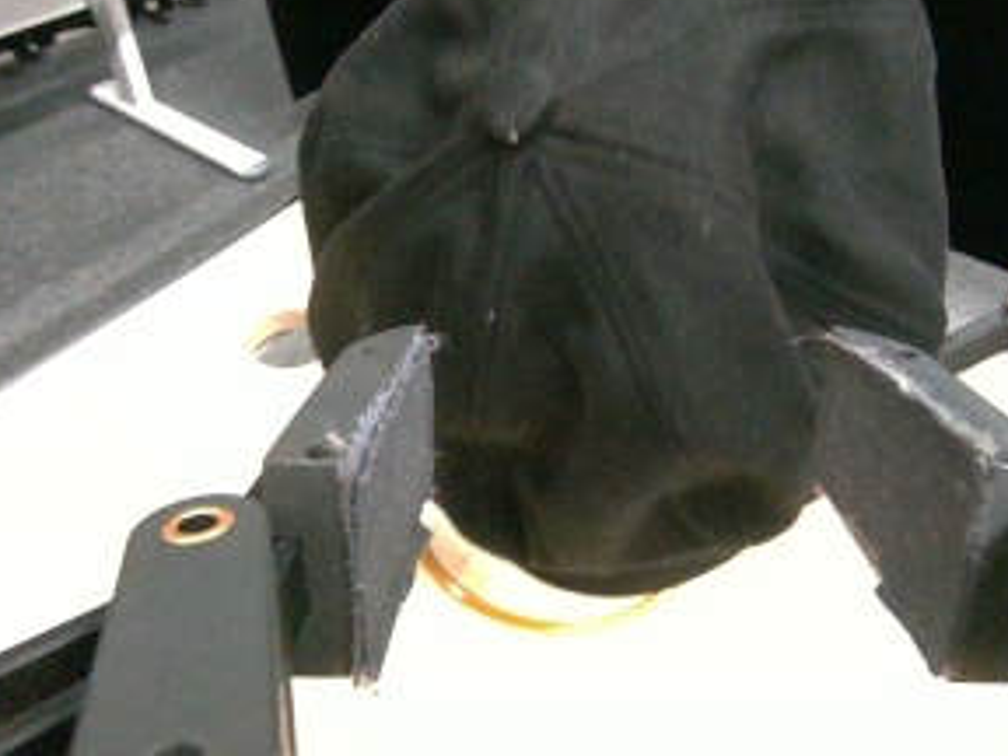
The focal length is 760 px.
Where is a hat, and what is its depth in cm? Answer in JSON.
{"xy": [617, 155], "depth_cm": 17.4}
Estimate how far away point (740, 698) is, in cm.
33.3
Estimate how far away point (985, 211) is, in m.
1.285
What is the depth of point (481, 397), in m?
0.197
